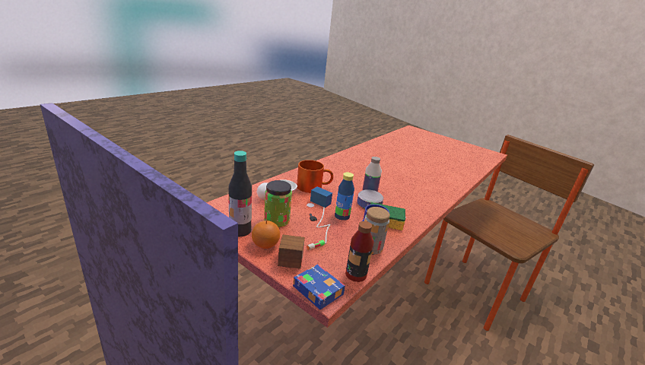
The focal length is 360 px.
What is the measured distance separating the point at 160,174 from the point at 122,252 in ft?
0.799

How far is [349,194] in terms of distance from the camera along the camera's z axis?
104.7cm

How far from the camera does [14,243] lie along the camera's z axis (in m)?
1.991

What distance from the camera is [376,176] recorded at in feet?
3.920

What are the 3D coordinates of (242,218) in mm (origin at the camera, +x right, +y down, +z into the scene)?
(-210, 95, 934)

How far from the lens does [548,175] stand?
177.7 centimetres

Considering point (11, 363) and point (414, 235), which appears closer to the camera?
point (414, 235)

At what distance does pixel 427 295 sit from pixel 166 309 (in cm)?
167.5

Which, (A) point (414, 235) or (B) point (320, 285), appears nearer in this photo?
(B) point (320, 285)

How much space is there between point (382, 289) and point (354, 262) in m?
1.243

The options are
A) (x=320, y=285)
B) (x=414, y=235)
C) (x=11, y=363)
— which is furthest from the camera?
(x=11, y=363)

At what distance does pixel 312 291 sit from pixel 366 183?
1.756ft

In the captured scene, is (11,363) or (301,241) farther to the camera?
(11,363)

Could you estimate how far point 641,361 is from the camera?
1715mm

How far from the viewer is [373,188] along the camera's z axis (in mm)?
1216

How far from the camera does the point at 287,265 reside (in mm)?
865

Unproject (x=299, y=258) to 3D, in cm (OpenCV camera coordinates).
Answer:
(-5.6, 18.1, 85.3)

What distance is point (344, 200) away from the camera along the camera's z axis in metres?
1.055

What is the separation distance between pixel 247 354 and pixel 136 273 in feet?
3.537

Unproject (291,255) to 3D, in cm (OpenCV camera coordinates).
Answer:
(-7.4, 17.4, 85.0)

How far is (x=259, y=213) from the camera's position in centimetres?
107.2

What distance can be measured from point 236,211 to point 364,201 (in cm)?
42.3

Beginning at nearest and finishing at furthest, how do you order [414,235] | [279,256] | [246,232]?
[279,256], [246,232], [414,235]
